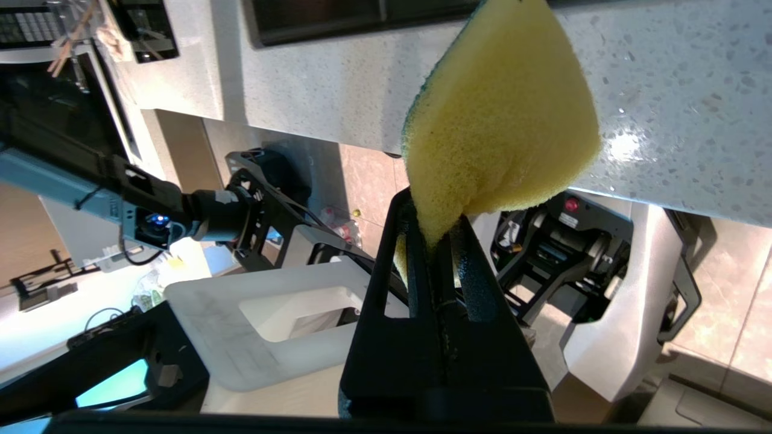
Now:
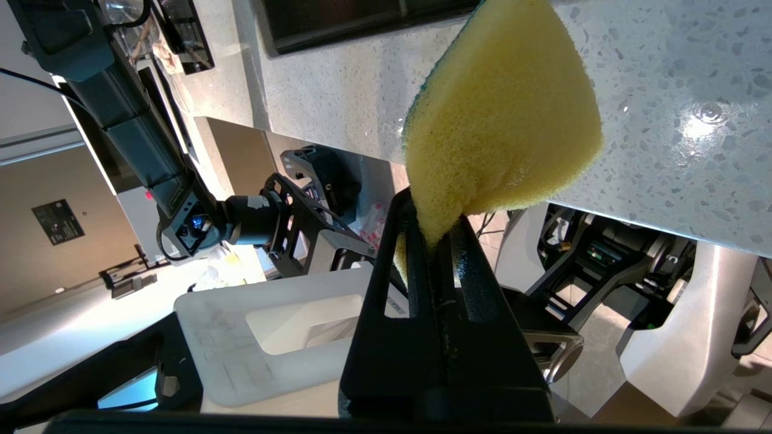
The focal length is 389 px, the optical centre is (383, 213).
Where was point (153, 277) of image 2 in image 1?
[73, 286]
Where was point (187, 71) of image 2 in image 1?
[138, 60]
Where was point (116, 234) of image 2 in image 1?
[30, 238]
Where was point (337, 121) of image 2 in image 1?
[332, 113]
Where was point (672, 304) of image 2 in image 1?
[608, 299]
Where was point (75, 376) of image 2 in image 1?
[54, 370]
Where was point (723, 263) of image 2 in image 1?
[652, 260]
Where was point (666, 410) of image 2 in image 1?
[602, 396]
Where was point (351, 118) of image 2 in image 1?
[350, 110]
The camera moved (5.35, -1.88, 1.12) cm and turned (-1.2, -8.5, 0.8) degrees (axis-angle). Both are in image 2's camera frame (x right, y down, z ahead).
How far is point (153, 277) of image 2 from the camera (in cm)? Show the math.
In image 1: (73, 286)
Lens distortion: small
Corrected for the turn = (73, 286) rotated by (1.2, 8.5, -0.8) degrees = (160, 274)
Disparity in x = 160 − 153 = 7 px, too small to triangulate
Depth by eye ≈ 353.9 cm
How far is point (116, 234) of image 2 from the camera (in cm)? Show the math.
In image 1: (30, 238)
Lens distortion: small
Corrected for the turn = (30, 238) rotated by (1.2, 8.5, -0.8) degrees = (124, 232)
Disparity in x = 124 − 116 = 8 px, too small to triangulate
Depth by eye ≈ 342.3 cm
